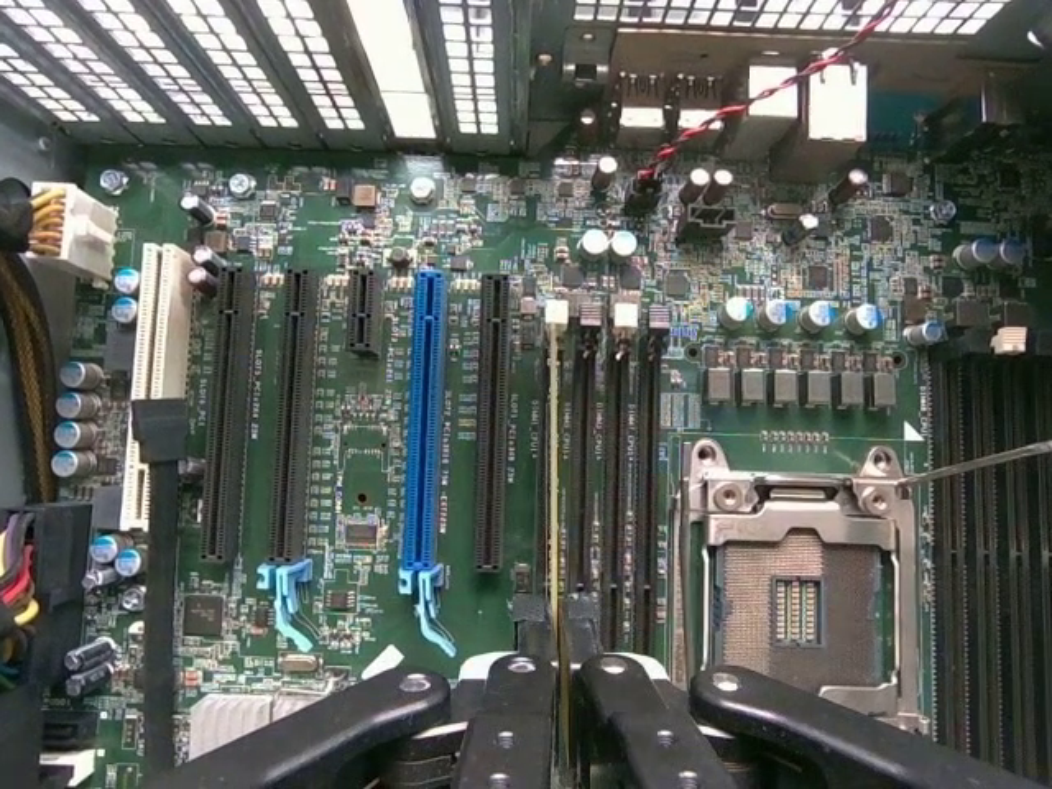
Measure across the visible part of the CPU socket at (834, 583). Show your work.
Physical size ≈ 6.8 cm
Endpoints: (701, 591), (917, 579)
Size in the image = √((917 - 701)² + (591 - 579)²) = 216 px
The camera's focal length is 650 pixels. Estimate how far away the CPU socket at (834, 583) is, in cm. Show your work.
Distance = focal length × physical size / size in the image = 650 × 6.8 / 216 = 20.5 cm
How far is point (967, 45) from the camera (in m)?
0.181
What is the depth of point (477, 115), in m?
0.189
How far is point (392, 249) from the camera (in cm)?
20.8
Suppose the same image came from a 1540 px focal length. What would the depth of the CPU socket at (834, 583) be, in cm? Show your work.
Distance = focal length × physical size / size in the image = 1540 × 6.8 / 216 = 48.5 cm
